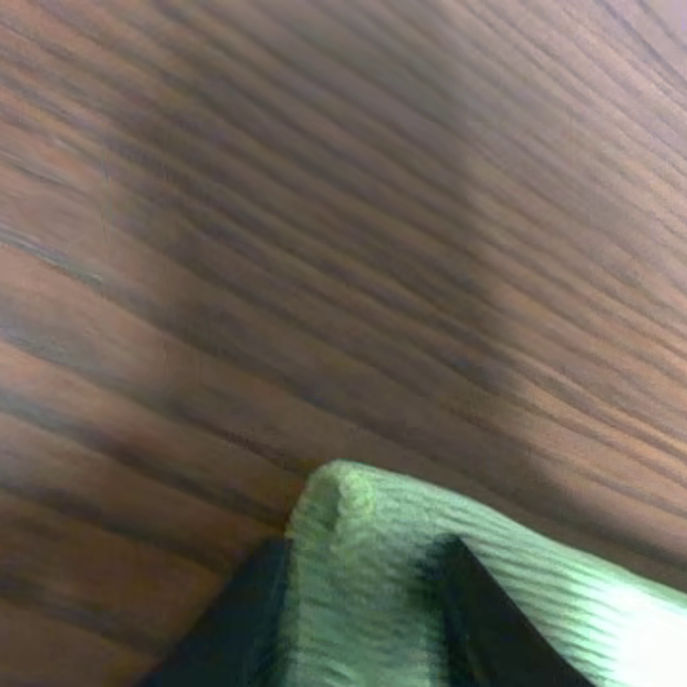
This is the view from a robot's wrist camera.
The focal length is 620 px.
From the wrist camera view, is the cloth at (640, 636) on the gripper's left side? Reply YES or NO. NO.
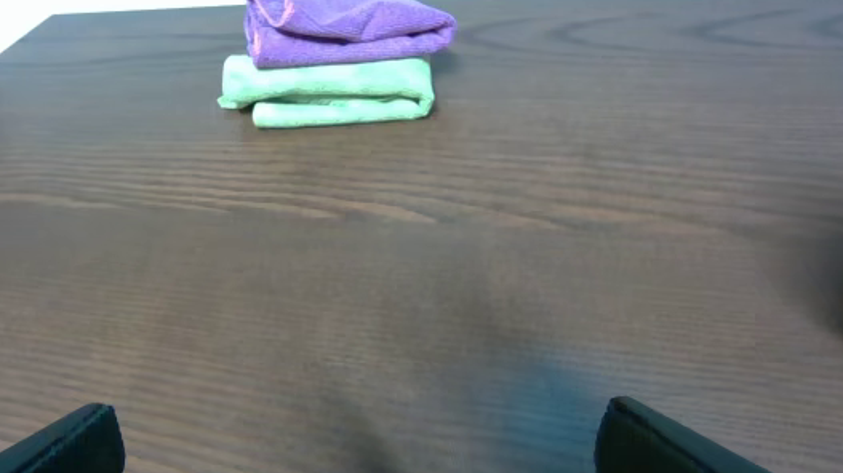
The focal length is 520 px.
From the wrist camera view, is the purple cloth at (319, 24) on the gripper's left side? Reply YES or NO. YES.
